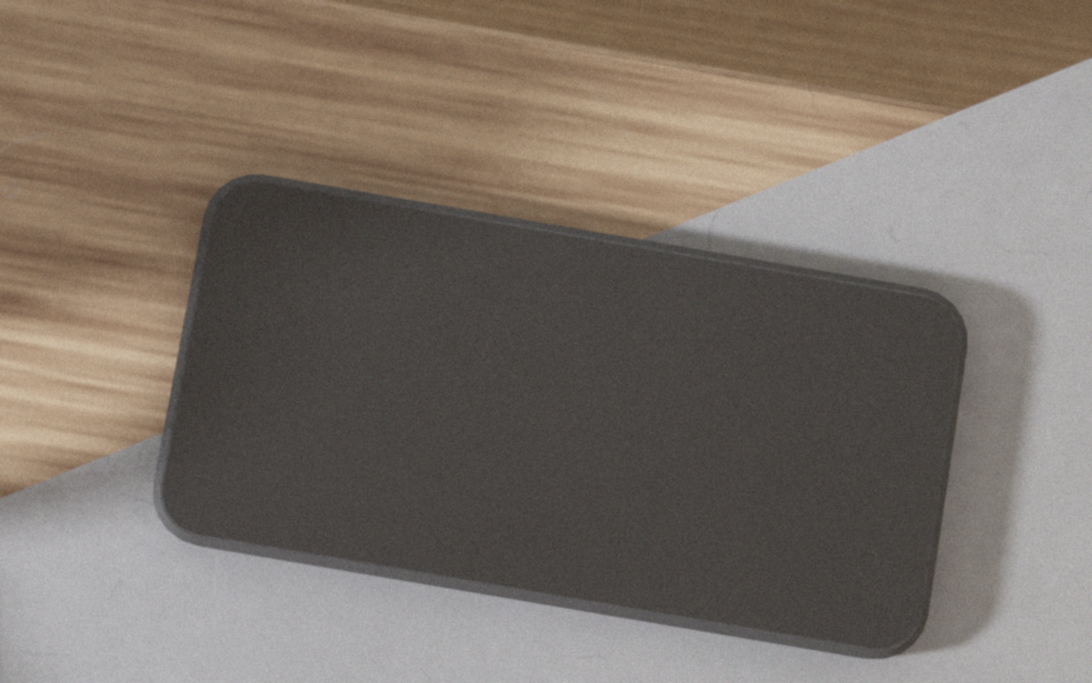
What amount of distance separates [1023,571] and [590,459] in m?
0.09

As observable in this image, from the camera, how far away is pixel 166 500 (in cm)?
47.7

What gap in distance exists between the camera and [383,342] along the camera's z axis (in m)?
0.48

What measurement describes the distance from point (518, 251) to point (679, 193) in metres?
0.04

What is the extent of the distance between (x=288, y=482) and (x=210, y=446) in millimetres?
16

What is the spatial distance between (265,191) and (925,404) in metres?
0.13

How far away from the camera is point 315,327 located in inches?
18.97

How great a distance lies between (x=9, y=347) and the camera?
1.600 feet

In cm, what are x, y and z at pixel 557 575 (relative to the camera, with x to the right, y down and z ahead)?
(0.2, 4.4, 47.8)

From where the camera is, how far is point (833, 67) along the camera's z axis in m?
1.15

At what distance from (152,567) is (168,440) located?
0.082 feet

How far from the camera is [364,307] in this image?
483 millimetres

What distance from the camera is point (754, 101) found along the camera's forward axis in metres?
0.50

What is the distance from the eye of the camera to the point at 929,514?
482 mm

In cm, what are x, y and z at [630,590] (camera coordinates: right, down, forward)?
(1.6, 4.7, 47.8)

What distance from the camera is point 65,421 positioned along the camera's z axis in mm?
486

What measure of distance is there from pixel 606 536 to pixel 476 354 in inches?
1.67

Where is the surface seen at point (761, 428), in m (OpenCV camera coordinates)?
(0.041, 0.016, 0.483)
